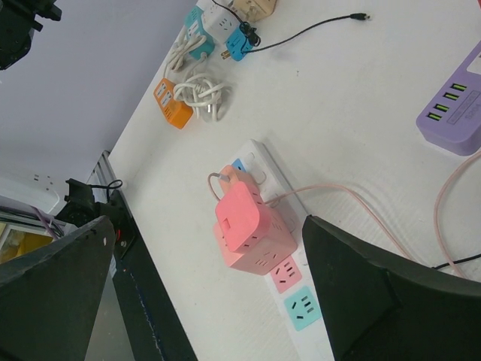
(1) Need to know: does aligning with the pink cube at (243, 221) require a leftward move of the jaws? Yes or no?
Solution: No
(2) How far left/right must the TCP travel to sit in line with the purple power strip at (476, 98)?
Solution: Right 229 mm
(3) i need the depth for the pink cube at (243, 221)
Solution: 320 mm
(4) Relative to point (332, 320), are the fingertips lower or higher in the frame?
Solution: Higher
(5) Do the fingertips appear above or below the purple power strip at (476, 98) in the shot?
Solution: Below
